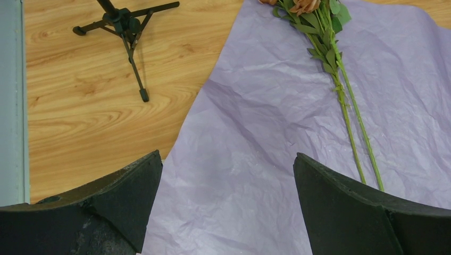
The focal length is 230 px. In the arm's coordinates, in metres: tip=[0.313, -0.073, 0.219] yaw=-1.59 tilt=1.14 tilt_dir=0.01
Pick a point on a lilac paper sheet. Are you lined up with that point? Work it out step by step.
Lilac paper sheet: at (264, 117)
Going straight down, the gripper lands at: (234, 173)
Error right in the picture: about 0.044 m
Error up in the picture: about 0.088 m
Picture right, in the arm's axes = (cos(yaw), sin(yaw)) = (cos(-1.59), sin(-1.59)) = (-0.019, -1.000)
Picture up, in the arm's axes = (-sin(yaw), cos(yaw)) = (1.000, -0.019)
Move = error right * picture right + error up * picture up = 0.044 * (-0.019, -1.000) + 0.088 * (1.000, -0.019) = (0.087, -0.046) m
New position = tip + move = (0.313, -0.073) + (0.087, -0.046) = (0.400, -0.119) m
Length of the move = sqrt(0.087^2 + (-0.046)^2) = 0.098 m
Lined up (within 0.02 m)? 0.098 >= 0.02, so no
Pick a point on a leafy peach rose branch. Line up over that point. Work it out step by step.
Leafy peach rose branch: at (318, 17)
Going straight down, the gripper lands at: (234, 173)
Error right in the picture: about 0.133 m
Error up in the picture: about 0.246 m
Picture right, in the arm's axes = (cos(yaw), sin(yaw)) = (cos(-1.59), sin(-1.59)) = (-0.019, -1.000)
Picture up, in the arm's axes = (-sin(yaw), cos(yaw)) = (1.000, -0.019)
Move = error right * picture right + error up * picture up = 0.133 * (-0.019, -1.000) + 0.246 * (1.000, -0.019) = (0.243, -0.138) m
New position = tip + move = (0.313, -0.073) + (0.243, -0.138) = (0.556, -0.211) m
Length of the move = sqrt(0.243^2 + (-0.138)^2) = 0.279 m
Lined up before the move (within 0.02 m)? 0.279 >= 0.02, so no
